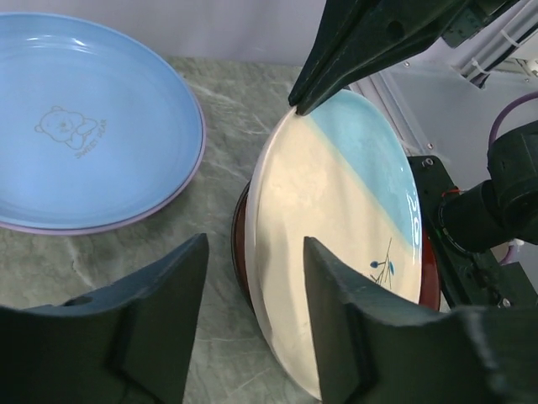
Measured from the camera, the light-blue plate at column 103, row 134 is 27 cm away.
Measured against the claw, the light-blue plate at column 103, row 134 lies left.
